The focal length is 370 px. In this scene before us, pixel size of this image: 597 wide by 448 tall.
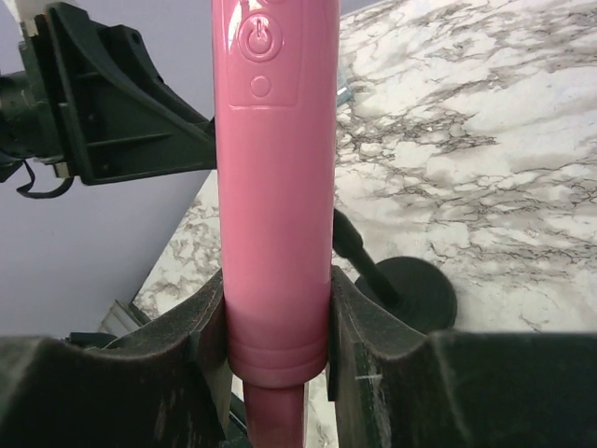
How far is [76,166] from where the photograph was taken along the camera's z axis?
0.22 m

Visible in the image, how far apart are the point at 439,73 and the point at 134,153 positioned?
0.44 m

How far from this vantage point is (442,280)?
1.107 ft

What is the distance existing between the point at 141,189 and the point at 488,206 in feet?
2.06

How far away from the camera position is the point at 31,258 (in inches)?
24.78

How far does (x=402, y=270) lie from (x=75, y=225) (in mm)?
598

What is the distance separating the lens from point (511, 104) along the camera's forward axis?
40.9cm

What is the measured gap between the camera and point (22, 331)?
2.102 ft

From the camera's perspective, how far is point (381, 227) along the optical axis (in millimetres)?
434

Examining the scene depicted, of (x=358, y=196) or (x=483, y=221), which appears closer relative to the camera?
(x=483, y=221)

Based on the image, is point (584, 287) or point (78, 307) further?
point (78, 307)

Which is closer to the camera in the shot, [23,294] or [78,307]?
[23,294]

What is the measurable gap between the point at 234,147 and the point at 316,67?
0.03m

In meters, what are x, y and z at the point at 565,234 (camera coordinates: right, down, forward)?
(0.228, 0.007, 0.312)

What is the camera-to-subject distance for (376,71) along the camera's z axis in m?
0.59

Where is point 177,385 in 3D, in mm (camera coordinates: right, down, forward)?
(-22, 28, 65)

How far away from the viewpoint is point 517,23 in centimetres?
46.3
